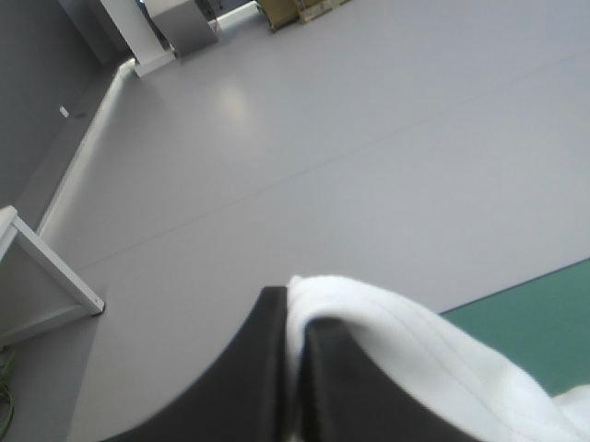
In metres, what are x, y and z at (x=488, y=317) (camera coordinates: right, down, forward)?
(0.183, 0.111, 0.427)

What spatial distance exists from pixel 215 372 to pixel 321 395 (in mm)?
19

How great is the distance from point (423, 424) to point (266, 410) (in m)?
0.02

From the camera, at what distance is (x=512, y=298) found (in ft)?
1.42

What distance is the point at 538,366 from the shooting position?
376 millimetres

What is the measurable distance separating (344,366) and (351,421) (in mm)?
17

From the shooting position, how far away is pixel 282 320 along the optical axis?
0.10 meters

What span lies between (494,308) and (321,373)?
16.00 inches

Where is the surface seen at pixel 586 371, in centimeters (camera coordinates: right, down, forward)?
(23.0, 13.5, 35.8)

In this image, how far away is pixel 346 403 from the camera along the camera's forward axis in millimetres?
67

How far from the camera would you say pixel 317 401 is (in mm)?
69

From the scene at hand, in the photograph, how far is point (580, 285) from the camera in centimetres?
41.6

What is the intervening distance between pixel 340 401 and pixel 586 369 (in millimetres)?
382

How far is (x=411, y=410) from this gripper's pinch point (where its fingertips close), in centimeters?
5.6

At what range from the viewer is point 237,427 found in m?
0.06

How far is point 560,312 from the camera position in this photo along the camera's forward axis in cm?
40.4

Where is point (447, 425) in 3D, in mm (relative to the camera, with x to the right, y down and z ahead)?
(21, 31, 62)

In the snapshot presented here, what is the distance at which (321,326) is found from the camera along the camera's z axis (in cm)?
9.4

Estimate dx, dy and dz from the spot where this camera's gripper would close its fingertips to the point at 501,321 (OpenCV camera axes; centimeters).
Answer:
(19.0, 8.1, 29.8)

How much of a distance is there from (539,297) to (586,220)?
0.305 ft

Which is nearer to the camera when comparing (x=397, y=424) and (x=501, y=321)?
(x=397, y=424)

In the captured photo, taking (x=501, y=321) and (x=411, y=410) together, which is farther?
(x=501, y=321)

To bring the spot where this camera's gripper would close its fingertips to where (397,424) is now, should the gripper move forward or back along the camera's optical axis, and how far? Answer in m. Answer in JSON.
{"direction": "back", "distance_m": 0.058}
